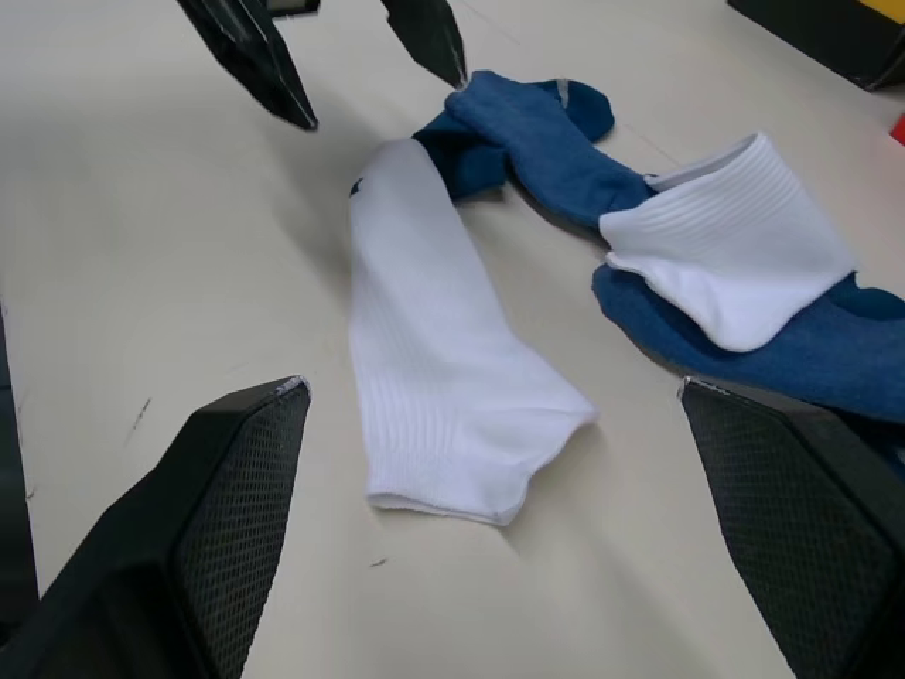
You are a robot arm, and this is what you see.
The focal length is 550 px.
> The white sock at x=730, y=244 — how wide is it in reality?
8.0 centimeters.
